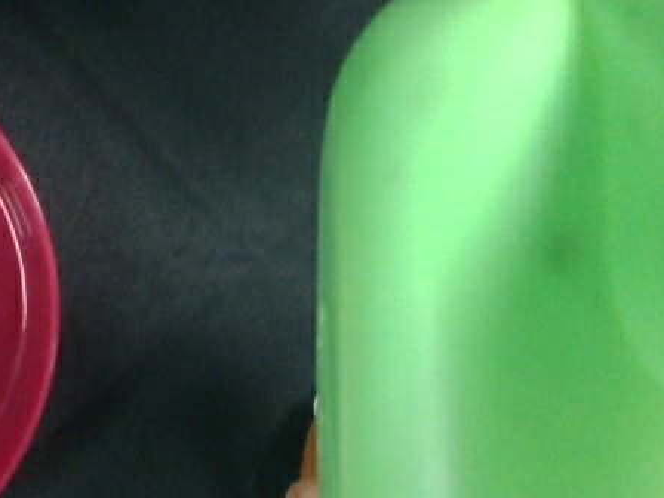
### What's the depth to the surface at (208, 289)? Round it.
29 cm.

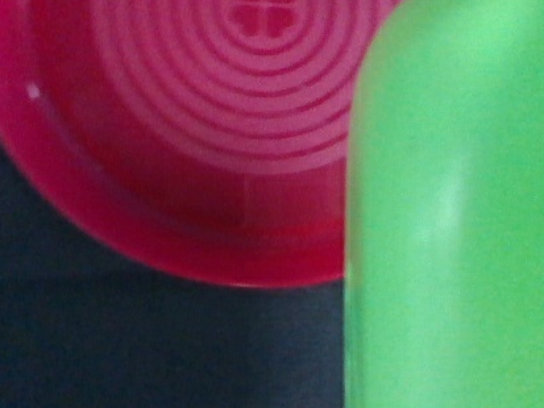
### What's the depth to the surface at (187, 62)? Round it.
27 cm.

